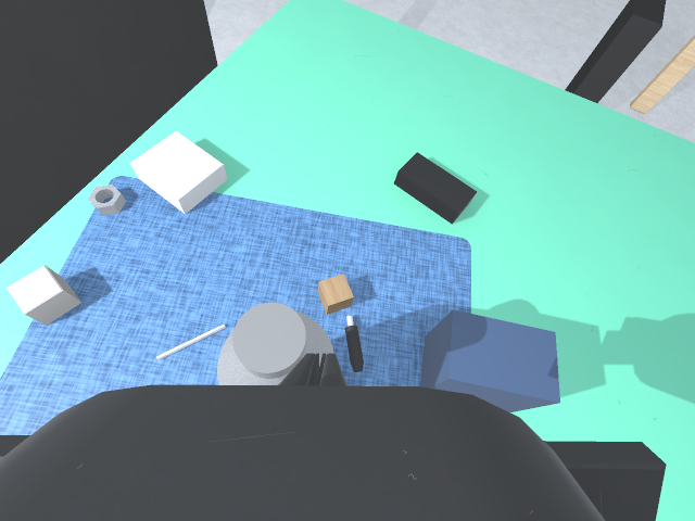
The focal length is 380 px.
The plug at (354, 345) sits 33.1 centimetres from the camera.
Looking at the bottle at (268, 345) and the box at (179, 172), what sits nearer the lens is the bottle.
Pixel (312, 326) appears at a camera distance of 20.6 centimetres.
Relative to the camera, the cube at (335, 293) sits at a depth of 33.7 centimetres.
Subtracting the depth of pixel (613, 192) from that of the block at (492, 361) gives -19.0 centimetres.
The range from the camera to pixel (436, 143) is 46.7 centimetres.
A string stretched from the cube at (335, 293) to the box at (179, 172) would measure 19.9 centimetres.
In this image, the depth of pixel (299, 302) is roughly 35.5 centimetres.
